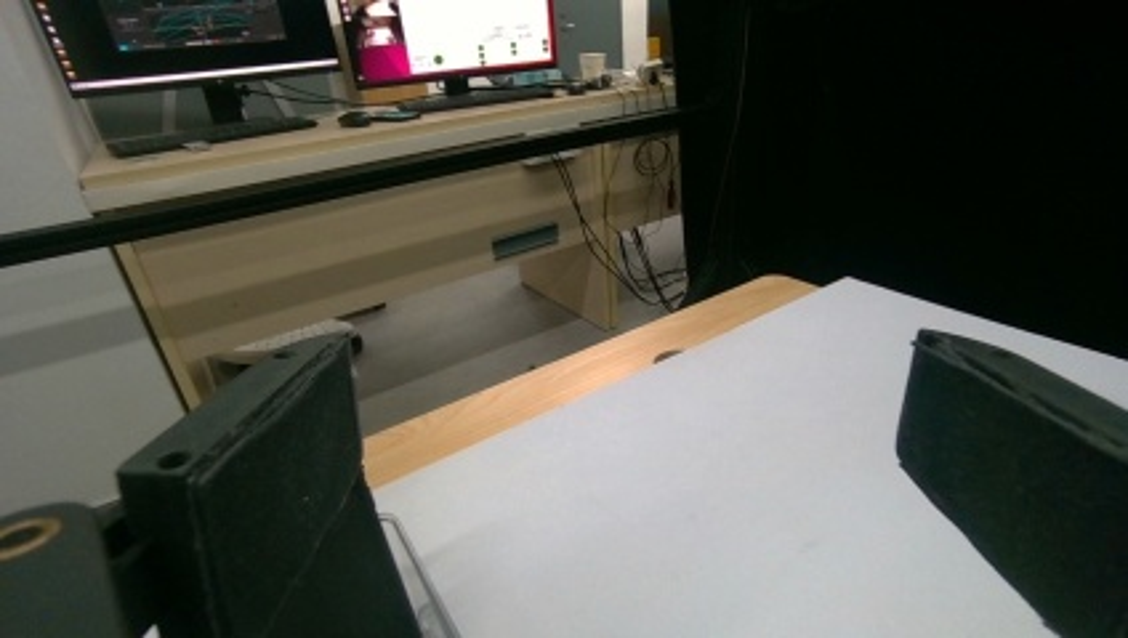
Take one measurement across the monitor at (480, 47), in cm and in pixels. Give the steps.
Real size ≈ 58.8 cm
Edges: (347, 47), (554, 47)
Apparent size = 554 − 347 = 207 px
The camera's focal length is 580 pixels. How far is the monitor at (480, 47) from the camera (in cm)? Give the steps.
Distance = focal length × real size ÷ apparent size = 580 × 58.8 ÷ 207 = 164.8 cm
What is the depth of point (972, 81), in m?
1.07
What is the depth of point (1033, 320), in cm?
108.9
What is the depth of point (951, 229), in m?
1.18
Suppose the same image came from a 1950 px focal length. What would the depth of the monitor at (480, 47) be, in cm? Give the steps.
Distance = focal length × real size ÷ apparent size = 1950 × 58.8 ÷ 207 = 553.9 cm
